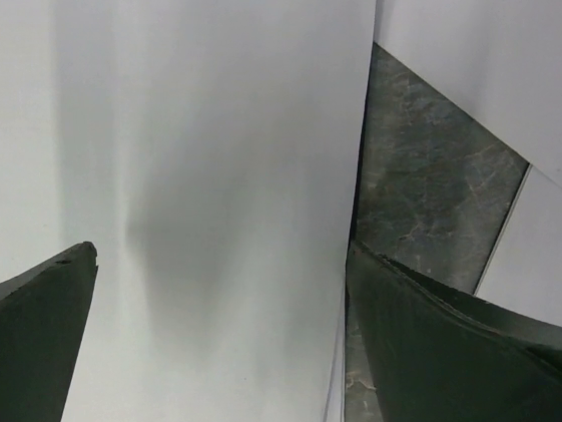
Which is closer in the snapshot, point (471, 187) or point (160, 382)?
point (471, 187)

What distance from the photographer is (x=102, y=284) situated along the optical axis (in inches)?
6.81

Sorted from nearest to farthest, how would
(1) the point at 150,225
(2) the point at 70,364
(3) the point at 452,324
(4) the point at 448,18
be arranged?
(3) the point at 452,324 < (2) the point at 70,364 < (4) the point at 448,18 < (1) the point at 150,225

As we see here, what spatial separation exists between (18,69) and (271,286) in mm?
132

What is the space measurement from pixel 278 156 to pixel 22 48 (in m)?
0.110

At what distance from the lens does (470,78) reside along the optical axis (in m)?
0.144

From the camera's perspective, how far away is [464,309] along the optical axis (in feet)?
0.303

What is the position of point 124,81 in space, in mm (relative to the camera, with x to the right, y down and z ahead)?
(-59, -49, 155)

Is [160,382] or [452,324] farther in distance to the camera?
[160,382]

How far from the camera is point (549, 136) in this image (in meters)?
0.146

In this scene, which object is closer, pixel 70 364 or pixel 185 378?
pixel 70 364

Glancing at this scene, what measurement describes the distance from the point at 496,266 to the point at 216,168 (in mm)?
101

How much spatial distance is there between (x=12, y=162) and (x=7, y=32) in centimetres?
5.2

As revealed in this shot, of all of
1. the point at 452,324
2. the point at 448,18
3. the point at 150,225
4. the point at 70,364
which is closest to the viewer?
the point at 452,324

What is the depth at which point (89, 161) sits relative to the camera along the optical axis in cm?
16.3

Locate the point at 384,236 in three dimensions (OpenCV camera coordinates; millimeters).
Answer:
(35, 9, 157)

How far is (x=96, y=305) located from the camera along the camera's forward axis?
0.175 metres

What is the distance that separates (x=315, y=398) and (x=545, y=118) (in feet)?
0.413

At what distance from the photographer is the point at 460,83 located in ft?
0.476

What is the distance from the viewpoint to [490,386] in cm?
7.6

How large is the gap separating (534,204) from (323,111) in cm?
7.4

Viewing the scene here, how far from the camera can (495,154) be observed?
0.149m

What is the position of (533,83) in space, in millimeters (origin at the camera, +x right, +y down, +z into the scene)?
(77, -39, 143)
